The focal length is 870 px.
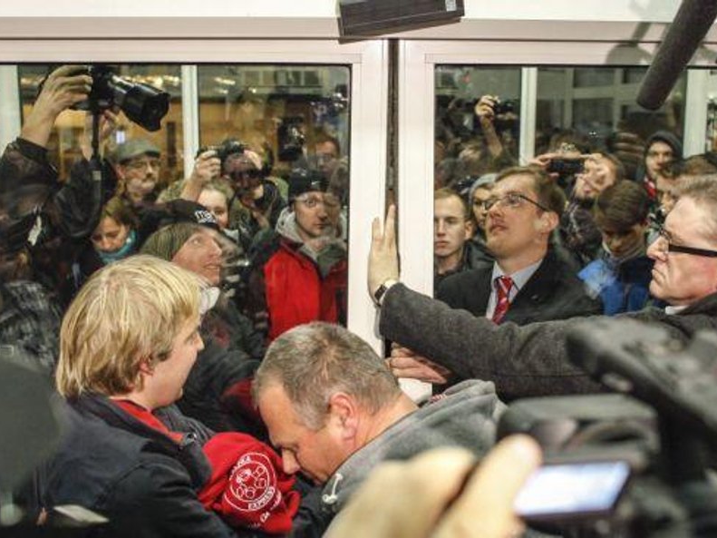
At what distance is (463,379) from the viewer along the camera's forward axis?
2.02 metres

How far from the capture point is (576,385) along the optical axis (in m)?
1.66

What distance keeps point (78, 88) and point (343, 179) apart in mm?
640

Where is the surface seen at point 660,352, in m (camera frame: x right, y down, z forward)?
(0.21, 0.06, 0.61)

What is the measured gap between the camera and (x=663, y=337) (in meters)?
0.64

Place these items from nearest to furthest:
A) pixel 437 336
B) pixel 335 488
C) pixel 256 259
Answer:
pixel 335 488, pixel 437 336, pixel 256 259

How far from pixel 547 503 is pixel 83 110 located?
1710mm

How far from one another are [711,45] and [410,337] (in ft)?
3.21

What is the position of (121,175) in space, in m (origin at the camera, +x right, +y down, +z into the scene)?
(-0.56, -0.22, 2.06)

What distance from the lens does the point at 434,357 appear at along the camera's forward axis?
5.99ft

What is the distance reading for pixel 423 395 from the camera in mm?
2170

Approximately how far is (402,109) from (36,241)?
935mm

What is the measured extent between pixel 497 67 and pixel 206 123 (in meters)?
0.69

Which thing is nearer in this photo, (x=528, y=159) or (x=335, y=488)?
(x=335, y=488)

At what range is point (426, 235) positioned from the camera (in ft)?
6.86

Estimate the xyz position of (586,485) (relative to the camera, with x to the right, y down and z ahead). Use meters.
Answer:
(0.15, 0.14, 0.57)

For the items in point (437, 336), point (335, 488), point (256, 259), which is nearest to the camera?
point (335, 488)

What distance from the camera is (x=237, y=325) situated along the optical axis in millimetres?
2155

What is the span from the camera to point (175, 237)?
2108 mm

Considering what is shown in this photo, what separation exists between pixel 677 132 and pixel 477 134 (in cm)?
49

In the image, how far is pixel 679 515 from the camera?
556 mm

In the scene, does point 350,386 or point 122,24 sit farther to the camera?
point 122,24

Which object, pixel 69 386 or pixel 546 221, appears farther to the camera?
pixel 546 221
